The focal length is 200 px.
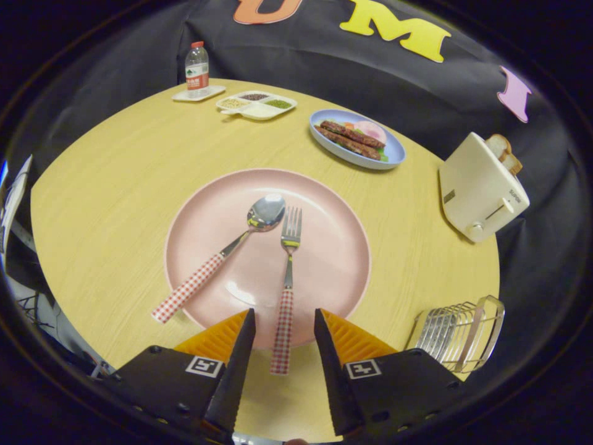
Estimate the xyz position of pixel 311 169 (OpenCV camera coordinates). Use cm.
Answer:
(2.2, -8.9, 28.2)

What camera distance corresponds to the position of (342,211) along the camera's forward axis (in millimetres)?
218

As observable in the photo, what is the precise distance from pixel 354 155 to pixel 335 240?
0.162 m

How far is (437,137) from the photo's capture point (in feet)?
1.546

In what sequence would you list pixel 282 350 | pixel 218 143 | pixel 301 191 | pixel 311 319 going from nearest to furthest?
pixel 282 350
pixel 311 319
pixel 301 191
pixel 218 143

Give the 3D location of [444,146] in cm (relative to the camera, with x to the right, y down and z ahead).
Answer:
(49.8, -29.8, 47.8)

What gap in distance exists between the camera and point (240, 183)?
21.2 centimetres

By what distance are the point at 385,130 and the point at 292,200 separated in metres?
0.328

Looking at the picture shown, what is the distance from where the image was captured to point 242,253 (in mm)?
185

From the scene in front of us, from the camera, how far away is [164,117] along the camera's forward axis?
0.311m

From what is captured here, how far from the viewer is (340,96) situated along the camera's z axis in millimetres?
514

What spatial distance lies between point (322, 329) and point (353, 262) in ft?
0.310

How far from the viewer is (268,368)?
0.126m

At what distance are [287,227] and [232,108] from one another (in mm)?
322

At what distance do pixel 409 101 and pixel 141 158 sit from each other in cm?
70.7

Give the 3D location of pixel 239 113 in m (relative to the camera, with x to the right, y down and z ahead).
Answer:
(-0.118, -0.262, 0.344)

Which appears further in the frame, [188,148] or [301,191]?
[188,148]

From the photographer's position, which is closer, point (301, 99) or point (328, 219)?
point (328, 219)

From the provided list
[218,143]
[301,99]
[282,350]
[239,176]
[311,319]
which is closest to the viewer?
[282,350]

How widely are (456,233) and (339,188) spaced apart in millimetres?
253

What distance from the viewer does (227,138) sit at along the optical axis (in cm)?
29.2

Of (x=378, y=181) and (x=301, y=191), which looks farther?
(x=378, y=181)

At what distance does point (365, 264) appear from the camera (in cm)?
18.2
